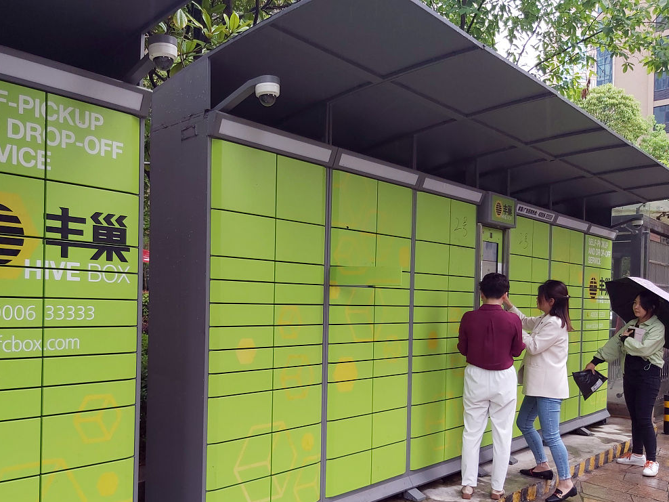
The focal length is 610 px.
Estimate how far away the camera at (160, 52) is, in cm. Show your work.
Edges: (162, 34), (162, 71)
Actual size ≈ 14.5 cm
Size in pixels = 71 - 34 = 37 px
Distance = focal length * actual size / size in pixels = 610 * 14.5 / 37 = 239.1 cm
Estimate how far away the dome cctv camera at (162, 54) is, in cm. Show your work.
Edges: (162, 34), (162, 70)
Actual size ≈ 14.5 cm
Size in pixels = 70 - 34 = 36 px
Distance = focal length * actual size / size in pixels = 610 * 14.5 / 36 = 245.7 cm
